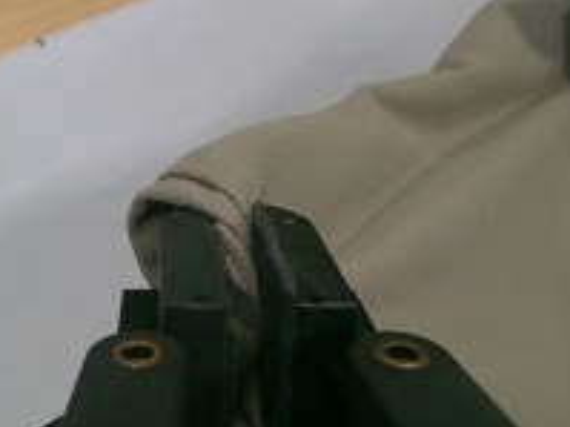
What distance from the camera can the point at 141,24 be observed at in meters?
0.268

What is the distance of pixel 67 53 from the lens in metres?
0.241

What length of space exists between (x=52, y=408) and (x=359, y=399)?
114 mm

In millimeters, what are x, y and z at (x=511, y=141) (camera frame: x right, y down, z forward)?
(58, -19, 180)

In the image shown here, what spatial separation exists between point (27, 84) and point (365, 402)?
19.8 cm

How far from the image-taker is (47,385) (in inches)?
6.27

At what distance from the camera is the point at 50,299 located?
175mm

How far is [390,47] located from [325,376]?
0.857ft

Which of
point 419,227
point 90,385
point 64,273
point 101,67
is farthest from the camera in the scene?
point 101,67

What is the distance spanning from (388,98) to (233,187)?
6.9 cm

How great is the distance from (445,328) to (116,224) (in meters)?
0.109

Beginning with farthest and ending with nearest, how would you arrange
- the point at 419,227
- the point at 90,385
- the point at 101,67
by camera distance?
1. the point at 101,67
2. the point at 419,227
3. the point at 90,385

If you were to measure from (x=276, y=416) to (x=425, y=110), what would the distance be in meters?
0.109

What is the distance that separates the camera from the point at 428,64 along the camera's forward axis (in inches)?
12.63

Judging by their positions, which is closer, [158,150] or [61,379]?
[61,379]

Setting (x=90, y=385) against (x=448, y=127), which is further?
(x=448, y=127)

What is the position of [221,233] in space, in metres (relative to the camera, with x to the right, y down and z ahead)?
(-0.011, 0.003, 0.104)

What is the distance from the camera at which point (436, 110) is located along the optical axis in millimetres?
175

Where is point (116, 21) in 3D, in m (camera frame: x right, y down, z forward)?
(-0.073, -0.082, 0.263)

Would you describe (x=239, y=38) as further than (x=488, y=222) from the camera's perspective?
Yes

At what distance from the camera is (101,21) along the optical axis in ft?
0.852

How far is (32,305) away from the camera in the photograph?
0.172 metres

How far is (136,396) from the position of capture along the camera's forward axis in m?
0.064
